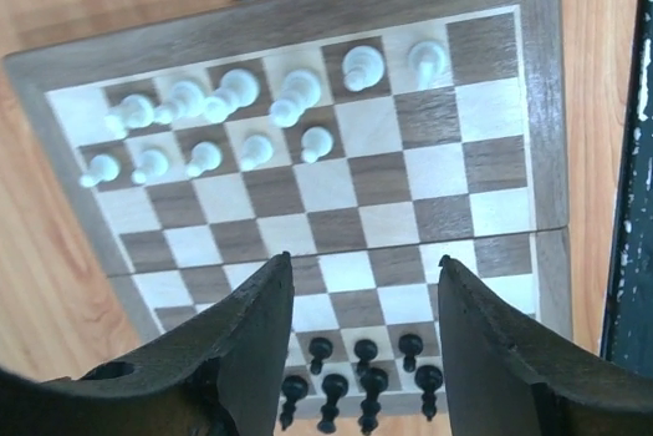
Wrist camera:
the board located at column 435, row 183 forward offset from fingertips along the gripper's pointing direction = 110 mm.
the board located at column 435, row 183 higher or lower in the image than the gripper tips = Higher.
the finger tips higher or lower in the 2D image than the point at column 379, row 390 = Higher.
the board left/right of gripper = Right.
